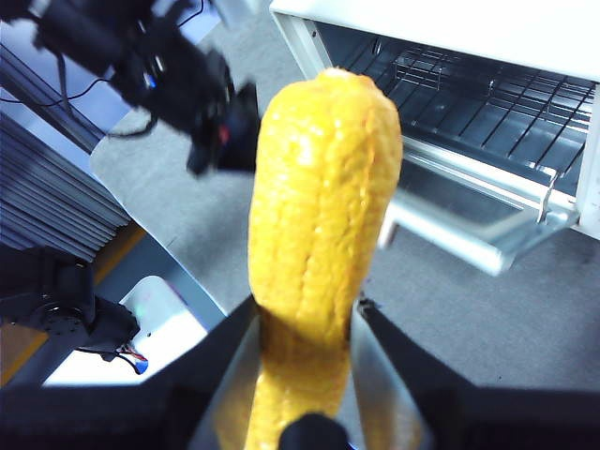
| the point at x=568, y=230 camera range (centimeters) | 39.6 |
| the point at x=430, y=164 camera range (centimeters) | 46.0 |
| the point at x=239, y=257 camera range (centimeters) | 53.8 |
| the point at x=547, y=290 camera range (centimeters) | 37.9 |
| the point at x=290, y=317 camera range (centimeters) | 11.4 |
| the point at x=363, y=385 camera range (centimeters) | 8.1 |
